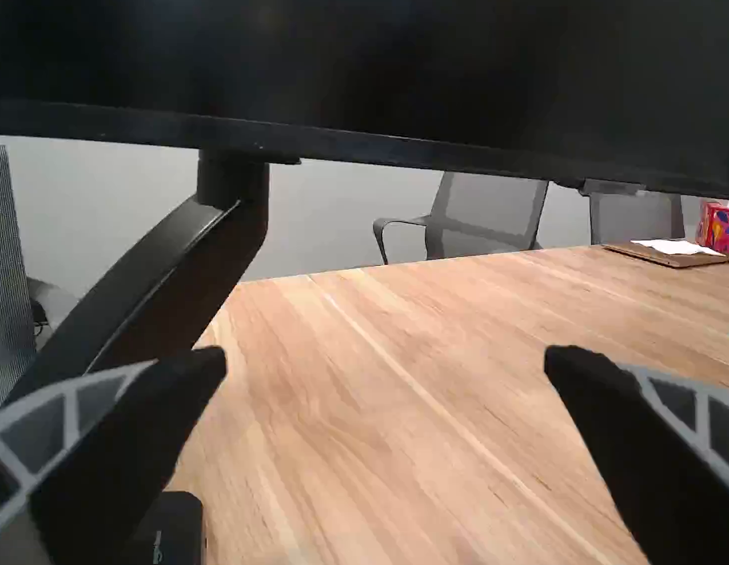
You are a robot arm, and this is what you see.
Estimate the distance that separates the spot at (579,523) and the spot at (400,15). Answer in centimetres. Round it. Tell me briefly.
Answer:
It's about 32 centimetres.
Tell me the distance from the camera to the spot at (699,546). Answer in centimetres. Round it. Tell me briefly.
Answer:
I'd say 6 centimetres.
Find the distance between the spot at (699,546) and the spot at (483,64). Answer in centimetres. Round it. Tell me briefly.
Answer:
Roughly 22 centimetres in a straight line.
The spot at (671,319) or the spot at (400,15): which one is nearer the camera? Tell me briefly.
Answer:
It's the spot at (400,15).
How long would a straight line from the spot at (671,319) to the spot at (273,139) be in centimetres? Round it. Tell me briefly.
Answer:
That's roughly 68 centimetres.
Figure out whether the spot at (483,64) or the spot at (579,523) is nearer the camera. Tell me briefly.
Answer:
The nearer one is the spot at (483,64).
